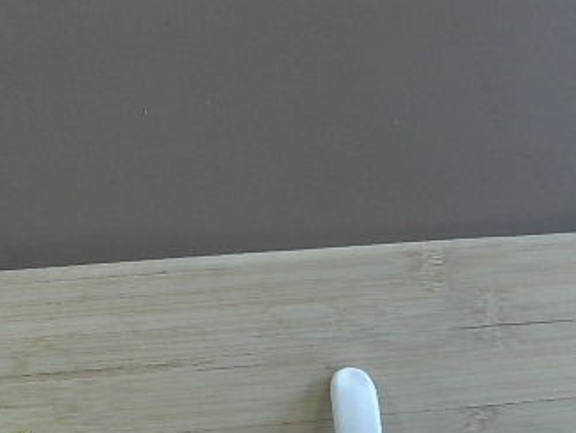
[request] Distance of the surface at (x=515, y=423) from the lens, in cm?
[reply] 33.3cm
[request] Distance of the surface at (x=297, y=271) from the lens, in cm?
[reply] 32.2cm
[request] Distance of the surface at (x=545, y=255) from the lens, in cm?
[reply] 33.8cm
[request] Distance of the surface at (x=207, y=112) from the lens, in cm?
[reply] 33.2cm
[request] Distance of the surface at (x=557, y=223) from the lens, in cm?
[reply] 35.4cm
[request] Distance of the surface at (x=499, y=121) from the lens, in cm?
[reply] 35.1cm
